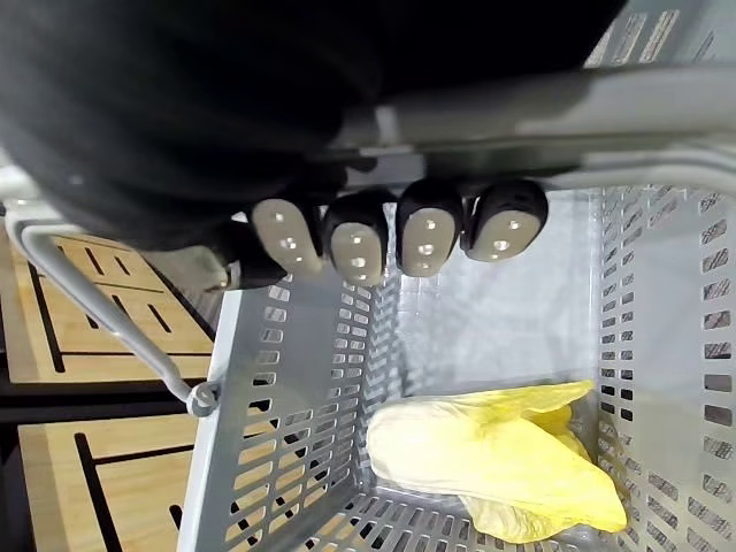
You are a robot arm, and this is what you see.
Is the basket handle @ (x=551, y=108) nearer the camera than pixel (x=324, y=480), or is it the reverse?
the basket handle @ (x=551, y=108)
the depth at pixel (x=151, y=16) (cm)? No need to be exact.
around 4 centimetres
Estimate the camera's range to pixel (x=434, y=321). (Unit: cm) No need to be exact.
around 33 centimetres
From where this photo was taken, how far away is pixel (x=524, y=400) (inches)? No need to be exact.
around 11 inches
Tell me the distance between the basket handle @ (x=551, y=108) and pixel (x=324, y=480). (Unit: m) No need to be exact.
around 0.31 metres
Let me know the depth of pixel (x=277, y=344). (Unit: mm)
around 230 millimetres
